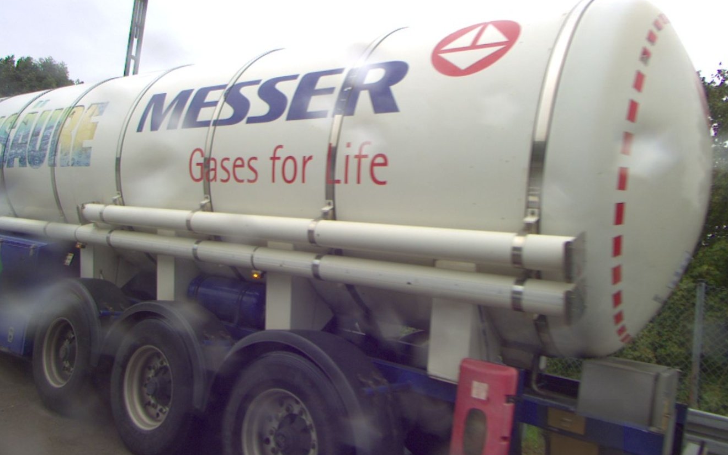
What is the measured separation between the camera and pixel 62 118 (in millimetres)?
5458

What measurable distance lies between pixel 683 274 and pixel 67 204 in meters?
5.14

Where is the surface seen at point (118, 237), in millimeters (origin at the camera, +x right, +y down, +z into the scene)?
(-2092, 82, 4531)

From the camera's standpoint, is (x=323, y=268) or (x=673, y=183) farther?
(x=323, y=268)

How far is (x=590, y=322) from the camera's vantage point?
265 centimetres

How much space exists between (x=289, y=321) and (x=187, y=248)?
1022 mm

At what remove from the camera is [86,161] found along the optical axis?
5010mm

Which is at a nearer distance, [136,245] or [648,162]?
[648,162]

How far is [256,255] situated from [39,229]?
10.5 ft

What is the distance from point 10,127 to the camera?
6.12m

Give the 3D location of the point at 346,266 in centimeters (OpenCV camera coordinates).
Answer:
(-10, 23, 317)

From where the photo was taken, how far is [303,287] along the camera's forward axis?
11.7ft

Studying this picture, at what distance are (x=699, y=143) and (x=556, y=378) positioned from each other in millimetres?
1943

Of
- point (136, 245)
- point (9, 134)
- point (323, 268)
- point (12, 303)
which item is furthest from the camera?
point (9, 134)

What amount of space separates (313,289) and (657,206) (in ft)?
6.54

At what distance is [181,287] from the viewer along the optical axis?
4.34 metres

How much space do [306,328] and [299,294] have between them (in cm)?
25

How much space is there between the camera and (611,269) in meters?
2.68

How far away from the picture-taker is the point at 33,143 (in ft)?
18.5

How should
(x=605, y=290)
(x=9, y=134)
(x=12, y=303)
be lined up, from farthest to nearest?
(x=9, y=134) > (x=12, y=303) > (x=605, y=290)

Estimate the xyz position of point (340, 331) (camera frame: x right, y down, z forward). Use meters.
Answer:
(-0.23, 0.95, 5.12)

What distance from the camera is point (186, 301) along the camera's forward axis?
4321mm

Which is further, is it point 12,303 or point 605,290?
point 12,303
